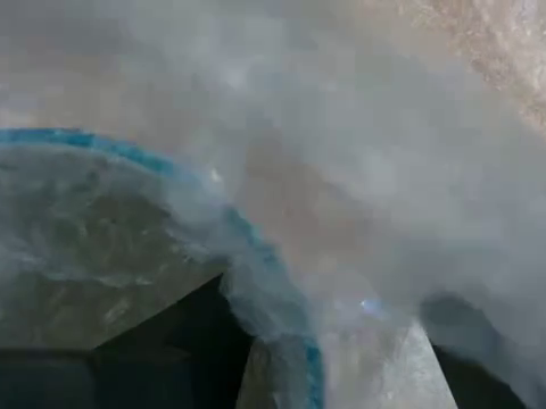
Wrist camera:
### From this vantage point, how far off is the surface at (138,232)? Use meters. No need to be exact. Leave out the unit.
0.14

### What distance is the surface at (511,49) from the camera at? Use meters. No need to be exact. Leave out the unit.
0.14

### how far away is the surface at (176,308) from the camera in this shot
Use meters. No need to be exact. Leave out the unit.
0.07

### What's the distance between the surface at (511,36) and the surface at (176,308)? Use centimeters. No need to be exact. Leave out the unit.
16

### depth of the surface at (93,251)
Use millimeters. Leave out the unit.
143

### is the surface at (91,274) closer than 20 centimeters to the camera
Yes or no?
Yes

